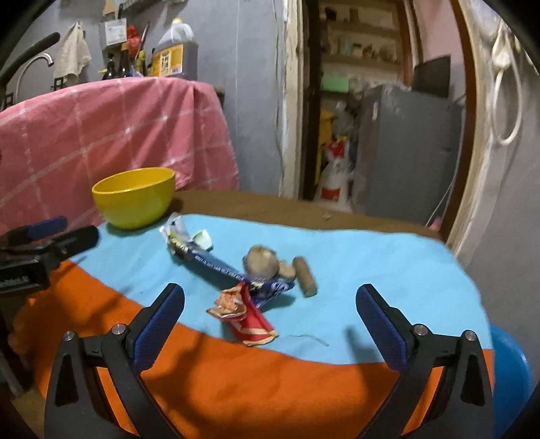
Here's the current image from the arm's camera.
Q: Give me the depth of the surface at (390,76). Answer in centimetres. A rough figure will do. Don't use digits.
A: one hundred twenty-five centimetres
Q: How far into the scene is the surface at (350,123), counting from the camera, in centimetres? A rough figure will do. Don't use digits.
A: one hundred thirty-four centimetres
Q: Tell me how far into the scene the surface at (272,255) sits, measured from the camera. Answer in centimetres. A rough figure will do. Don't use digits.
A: nineteen centimetres
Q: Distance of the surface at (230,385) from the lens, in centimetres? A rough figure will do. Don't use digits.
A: ten centimetres
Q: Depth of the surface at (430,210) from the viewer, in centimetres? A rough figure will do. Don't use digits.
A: eighty-eight centimetres
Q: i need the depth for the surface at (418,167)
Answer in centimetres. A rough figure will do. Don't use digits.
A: eighty-one centimetres
